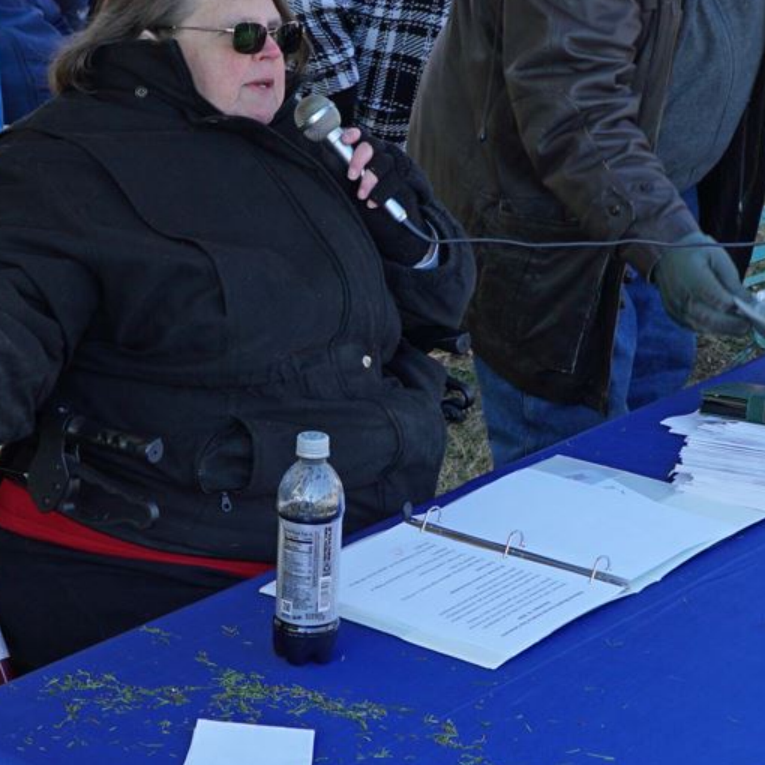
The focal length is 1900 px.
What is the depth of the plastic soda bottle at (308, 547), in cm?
219.9
